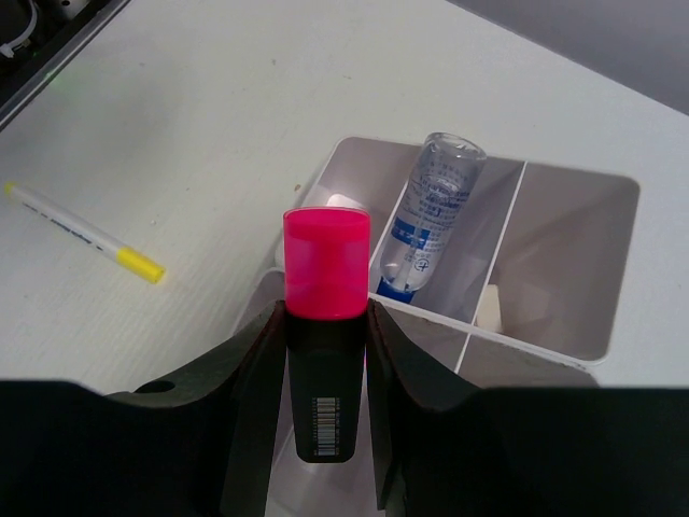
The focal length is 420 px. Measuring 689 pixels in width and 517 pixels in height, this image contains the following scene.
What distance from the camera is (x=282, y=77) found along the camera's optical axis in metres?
0.350

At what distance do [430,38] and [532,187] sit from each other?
23.2 centimetres

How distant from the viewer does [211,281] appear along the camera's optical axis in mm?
287

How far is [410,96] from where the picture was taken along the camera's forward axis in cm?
36.1

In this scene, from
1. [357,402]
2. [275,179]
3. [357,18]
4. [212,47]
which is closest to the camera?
[357,402]

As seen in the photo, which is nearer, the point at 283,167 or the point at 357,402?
the point at 357,402

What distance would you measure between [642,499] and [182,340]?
10.86 inches

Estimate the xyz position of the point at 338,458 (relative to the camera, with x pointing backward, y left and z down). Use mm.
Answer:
(-165, 2, 76)

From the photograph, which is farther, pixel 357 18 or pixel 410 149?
pixel 357 18

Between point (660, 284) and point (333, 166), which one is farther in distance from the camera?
point (660, 284)

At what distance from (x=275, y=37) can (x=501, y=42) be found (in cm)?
21.2

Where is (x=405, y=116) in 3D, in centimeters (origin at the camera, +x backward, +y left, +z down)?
(-35.3, -5.1, -12.4)

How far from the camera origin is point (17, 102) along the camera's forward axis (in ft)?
1.019

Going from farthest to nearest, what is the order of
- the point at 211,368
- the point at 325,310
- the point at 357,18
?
the point at 357,18
the point at 325,310
the point at 211,368

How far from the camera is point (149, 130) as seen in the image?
0.318m

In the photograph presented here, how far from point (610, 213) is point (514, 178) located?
0.157ft

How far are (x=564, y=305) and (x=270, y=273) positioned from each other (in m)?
0.148

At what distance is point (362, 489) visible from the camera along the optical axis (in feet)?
0.824

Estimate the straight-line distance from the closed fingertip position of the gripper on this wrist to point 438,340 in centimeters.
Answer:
7.1

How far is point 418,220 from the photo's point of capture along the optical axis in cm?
22.4

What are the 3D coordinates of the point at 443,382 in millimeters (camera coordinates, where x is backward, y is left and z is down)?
(-80, -19, 22)

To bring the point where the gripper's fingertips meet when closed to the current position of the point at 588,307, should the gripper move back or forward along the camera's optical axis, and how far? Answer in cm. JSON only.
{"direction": "forward", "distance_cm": 3.6}

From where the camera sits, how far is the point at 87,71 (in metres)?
0.327

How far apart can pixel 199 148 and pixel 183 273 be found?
0.099 m

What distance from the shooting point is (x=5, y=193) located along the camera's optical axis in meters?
0.288

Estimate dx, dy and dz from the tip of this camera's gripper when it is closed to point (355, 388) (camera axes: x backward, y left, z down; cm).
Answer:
(-0.1, -1.0, 2.8)

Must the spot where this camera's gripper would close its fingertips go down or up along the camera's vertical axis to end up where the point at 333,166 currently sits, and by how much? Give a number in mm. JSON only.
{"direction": "up", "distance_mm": 78}
